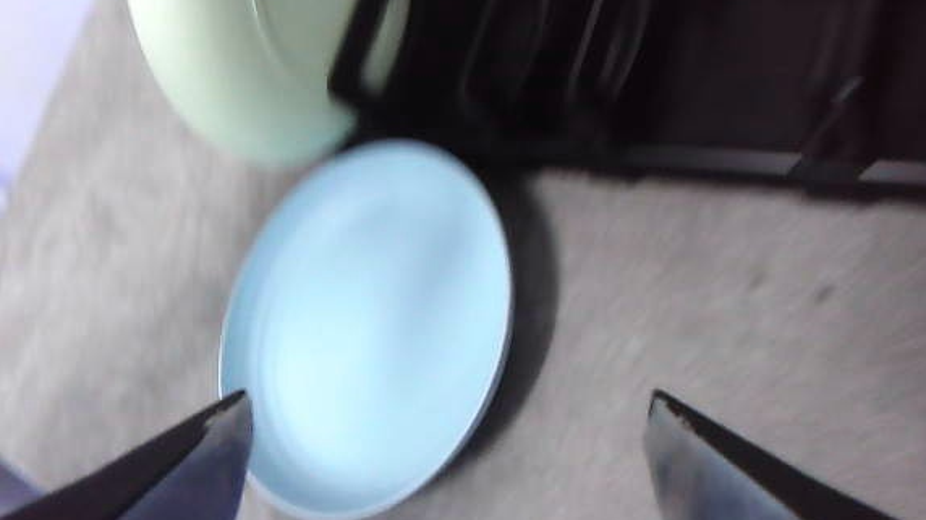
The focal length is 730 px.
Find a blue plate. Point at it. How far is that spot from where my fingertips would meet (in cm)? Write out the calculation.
Where the fingertips would meet: pixel (451, 409), depth ~ 13.4 cm
Blue plate: pixel (368, 326), depth ~ 40.6 cm
Ahead = object depth - fingertip depth = 40.6 - 13.4 = 27.2 cm
Right of the fingertips ~ -4.6 cm
Down from the fingertips ~ 0.6 cm
Straight-line distance = sqrt(ahead**2 + right**2 + down**2) = sqrt(27.2**2 + (-4.6)**2 + 0.6**2) = 27.6 cm
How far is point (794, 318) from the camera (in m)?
0.28
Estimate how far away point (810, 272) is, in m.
0.28
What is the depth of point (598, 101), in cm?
29.2
